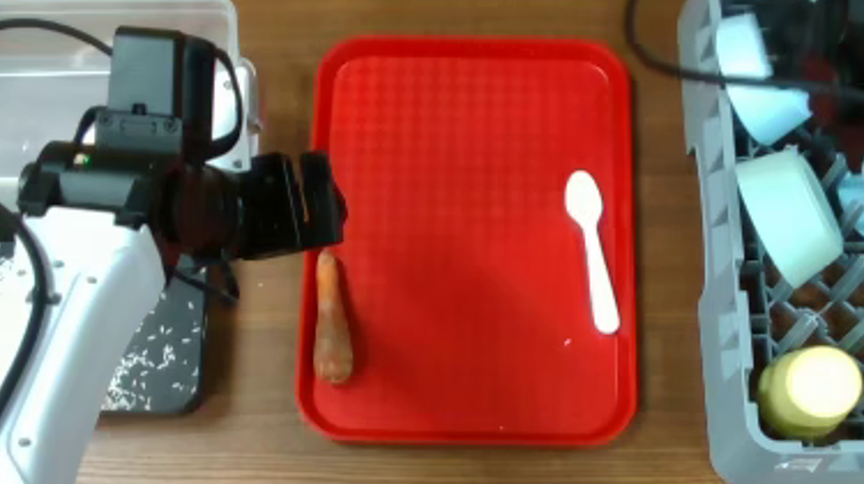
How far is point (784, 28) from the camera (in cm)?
70.4
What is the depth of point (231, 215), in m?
0.67
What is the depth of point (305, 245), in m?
0.72
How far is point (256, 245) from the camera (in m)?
0.72
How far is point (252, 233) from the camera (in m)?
0.71
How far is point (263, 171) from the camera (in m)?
0.71
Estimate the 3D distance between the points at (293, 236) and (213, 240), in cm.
6.2
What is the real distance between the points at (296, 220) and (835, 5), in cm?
35.7
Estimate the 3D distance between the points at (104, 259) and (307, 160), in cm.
24.9
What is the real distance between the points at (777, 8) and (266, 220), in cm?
37.0
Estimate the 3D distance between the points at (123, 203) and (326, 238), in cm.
21.1
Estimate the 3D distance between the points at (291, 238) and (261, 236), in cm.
2.2
